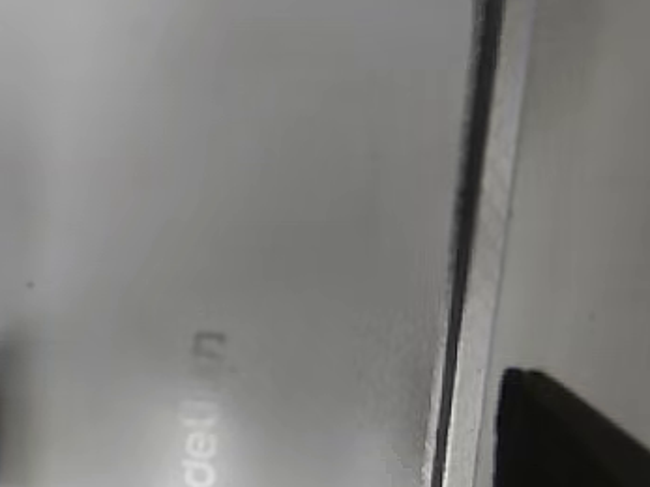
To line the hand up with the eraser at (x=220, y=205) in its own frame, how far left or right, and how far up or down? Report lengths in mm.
left: 1 millimetre, up: 29 millimetres
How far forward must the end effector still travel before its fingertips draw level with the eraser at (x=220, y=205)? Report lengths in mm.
11 millimetres
